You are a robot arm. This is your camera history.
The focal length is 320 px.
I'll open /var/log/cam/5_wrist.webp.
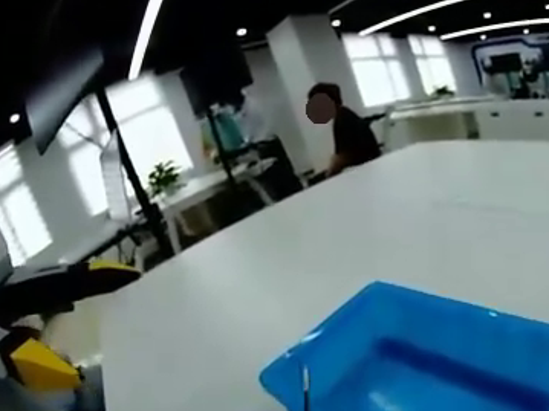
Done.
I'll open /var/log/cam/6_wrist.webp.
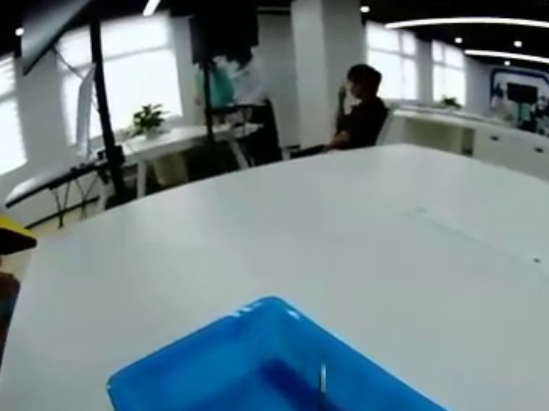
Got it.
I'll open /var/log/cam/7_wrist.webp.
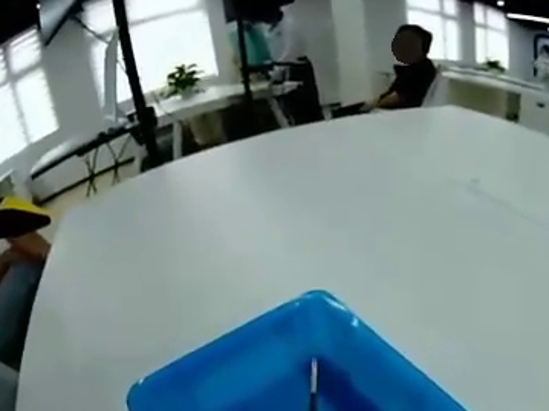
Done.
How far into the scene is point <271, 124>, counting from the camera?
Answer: around 2.39 metres
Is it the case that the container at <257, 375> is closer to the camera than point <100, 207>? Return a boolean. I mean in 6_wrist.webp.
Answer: true
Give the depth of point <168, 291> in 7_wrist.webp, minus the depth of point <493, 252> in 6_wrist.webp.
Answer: -0.05 metres
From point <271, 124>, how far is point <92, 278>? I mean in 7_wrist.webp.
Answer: around 2.17 metres
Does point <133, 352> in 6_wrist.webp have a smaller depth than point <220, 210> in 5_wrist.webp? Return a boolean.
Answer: true
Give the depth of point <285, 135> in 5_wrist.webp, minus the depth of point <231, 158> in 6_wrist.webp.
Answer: 2.38 metres
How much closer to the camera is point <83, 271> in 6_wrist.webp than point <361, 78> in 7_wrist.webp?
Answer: 3.36 metres
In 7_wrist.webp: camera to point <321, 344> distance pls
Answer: around 0.18 metres
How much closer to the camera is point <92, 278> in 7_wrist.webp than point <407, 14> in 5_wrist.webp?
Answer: 4.13 metres
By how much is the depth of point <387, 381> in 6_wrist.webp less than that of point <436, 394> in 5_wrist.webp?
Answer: 0.04 metres
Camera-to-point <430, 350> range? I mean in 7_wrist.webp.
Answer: around 0.18 metres
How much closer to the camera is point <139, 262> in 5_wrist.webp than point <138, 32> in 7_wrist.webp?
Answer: 1.25 metres
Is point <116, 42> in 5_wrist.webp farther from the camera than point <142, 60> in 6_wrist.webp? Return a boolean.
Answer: false
